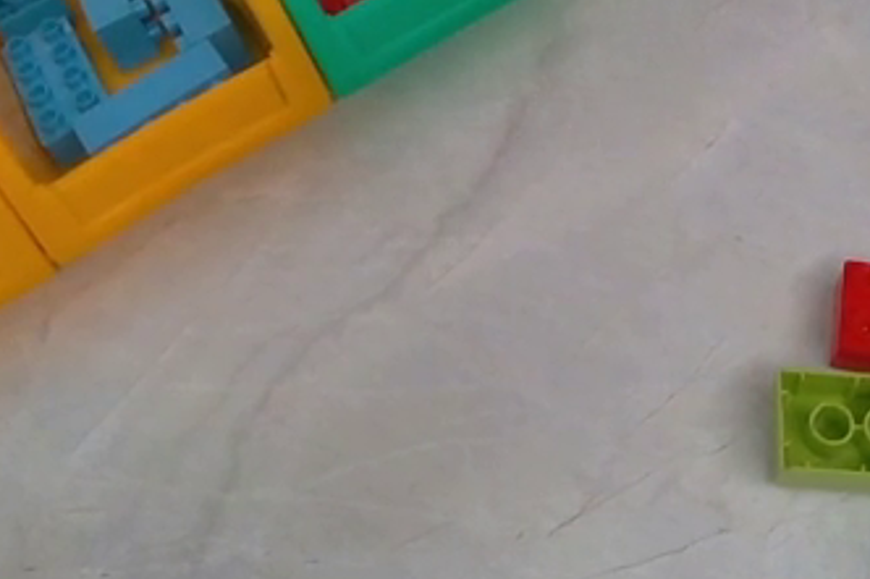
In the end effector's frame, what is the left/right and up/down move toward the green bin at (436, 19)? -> 0.4 inches to the left; 2.5 inches down
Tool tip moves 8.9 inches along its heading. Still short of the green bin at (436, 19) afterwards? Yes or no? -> yes
